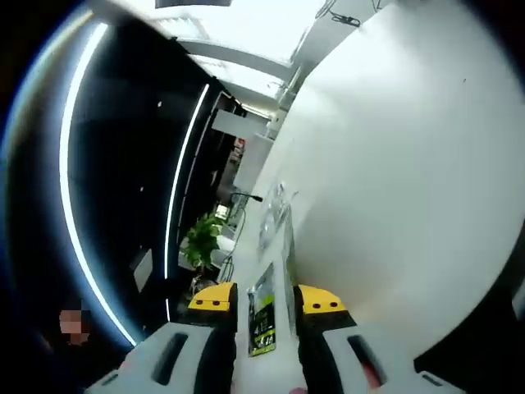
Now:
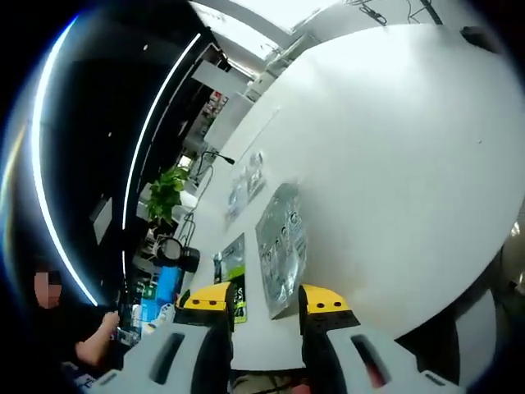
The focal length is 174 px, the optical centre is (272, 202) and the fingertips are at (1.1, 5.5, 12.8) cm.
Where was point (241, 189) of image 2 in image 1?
[269, 221]
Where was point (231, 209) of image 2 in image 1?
[261, 242]
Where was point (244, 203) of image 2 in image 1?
[272, 234]
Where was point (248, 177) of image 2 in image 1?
[275, 209]
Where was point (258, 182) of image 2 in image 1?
[282, 210]
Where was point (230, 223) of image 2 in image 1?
[261, 256]
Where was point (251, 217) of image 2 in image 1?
[278, 245]
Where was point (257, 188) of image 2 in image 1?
[281, 216]
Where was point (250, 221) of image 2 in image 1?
[277, 248]
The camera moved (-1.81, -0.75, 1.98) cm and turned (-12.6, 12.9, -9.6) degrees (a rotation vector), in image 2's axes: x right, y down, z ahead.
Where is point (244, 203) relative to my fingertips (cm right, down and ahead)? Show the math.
In image 1: (272, 234)
Lens distortion: too large to triangulate
Depth ≈ 26.8 cm
Right of the camera ≈ -4.4 cm
Down from the camera ≈ 0.3 cm
From the fingertips = (right, down, depth) - fingertips = (-4.4, 0.3, 26.8) - (1.1, 5.5, 12.8) = (-5.5, -5.2, 14.0) cm
Between the fingers? no
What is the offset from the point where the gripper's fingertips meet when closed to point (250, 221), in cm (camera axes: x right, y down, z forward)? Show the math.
In image 1: (277, 248)
Lens distortion: too large to triangulate
Depth ≈ 22.5 cm
Right of the camera = (x - centre x) · depth / focal length = (250 - 272) · 22.5 / 174 = -2.8 cm
Down from the camera = (y - centre y) · depth / focal length = (221 - 202) · 22.5 / 174 = 2.5 cm
From the fingertips = (right, down, depth) - fingertips = (-2.8, 2.5, 22.5) - (1.1, 5.5, 12.8) = (-3.9, -3.0, 9.7) cm
Between the fingers? no
